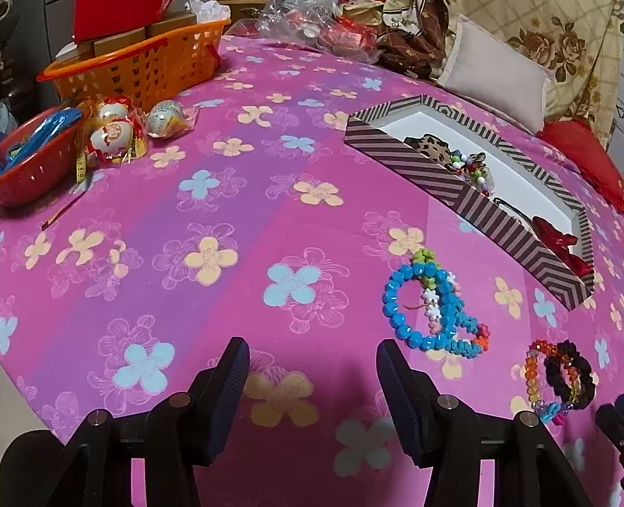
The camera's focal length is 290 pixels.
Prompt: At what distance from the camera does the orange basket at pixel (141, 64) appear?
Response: Estimated at 27.4 cm.

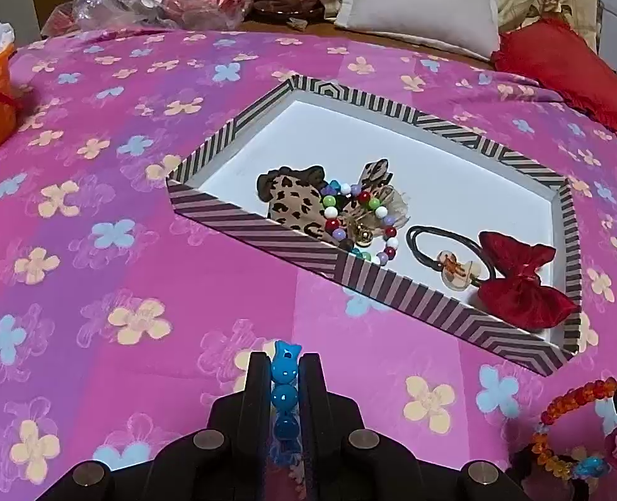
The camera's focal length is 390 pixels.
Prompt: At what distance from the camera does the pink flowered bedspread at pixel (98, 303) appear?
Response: Estimated at 24.6 cm.

